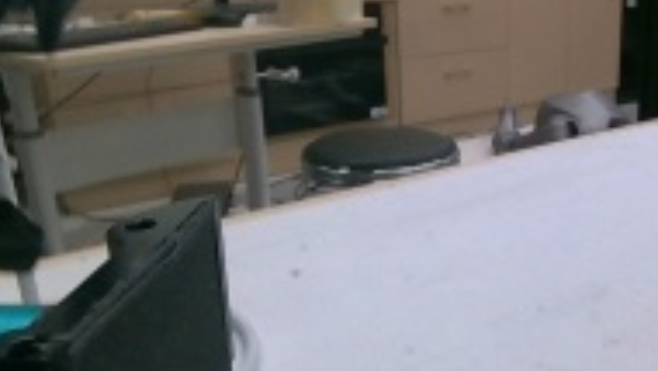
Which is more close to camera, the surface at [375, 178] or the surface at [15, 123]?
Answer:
The surface at [375, 178].
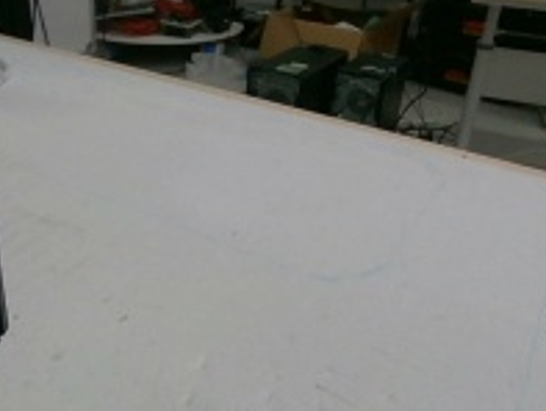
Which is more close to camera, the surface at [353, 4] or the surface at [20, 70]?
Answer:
The surface at [20, 70].
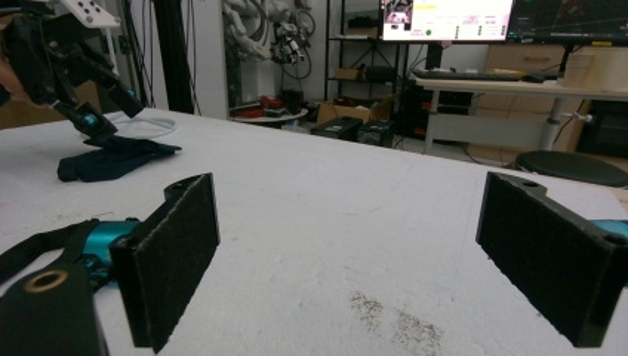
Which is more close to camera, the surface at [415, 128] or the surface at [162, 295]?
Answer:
The surface at [162, 295].
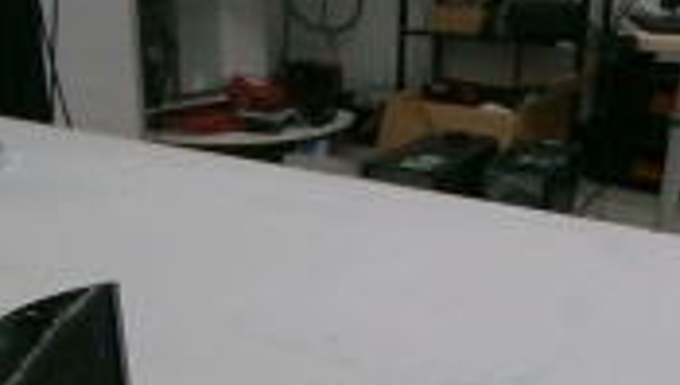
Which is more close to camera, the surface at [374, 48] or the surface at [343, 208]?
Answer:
The surface at [343, 208].
